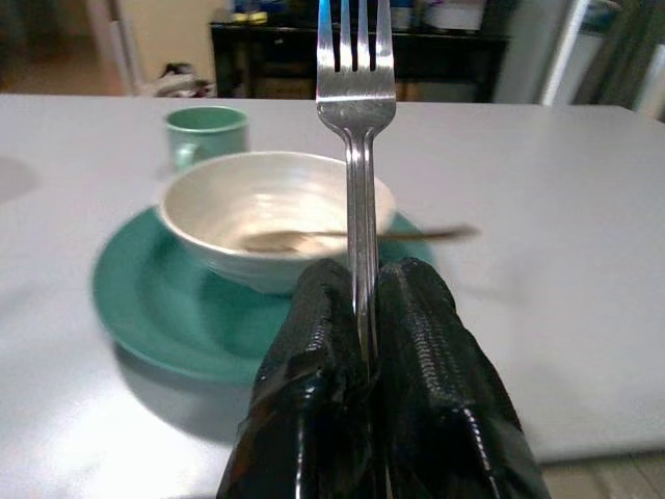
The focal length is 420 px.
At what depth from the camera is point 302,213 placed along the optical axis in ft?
1.050

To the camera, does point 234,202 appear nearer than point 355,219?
No

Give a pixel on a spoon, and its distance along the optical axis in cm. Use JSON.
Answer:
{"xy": [312, 240], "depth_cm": 30.5}

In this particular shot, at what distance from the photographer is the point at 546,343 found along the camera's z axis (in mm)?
285

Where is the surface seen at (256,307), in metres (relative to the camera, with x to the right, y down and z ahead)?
(-0.051, 0.042, 0.284)

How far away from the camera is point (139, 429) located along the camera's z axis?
21.9 cm

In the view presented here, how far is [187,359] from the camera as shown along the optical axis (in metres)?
0.228

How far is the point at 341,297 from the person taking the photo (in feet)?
0.260

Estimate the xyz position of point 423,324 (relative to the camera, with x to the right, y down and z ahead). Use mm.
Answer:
(15, 13, 67)

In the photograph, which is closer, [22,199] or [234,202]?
[234,202]

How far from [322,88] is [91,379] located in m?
0.217

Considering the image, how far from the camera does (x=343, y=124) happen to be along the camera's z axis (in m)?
0.123

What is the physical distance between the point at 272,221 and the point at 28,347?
0.174 meters

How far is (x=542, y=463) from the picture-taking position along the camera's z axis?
22.0 centimetres

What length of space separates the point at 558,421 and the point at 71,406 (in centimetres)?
26.8

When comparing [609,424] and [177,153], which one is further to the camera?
[177,153]

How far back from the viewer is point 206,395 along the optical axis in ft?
0.770

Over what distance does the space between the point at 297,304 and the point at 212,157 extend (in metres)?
0.342
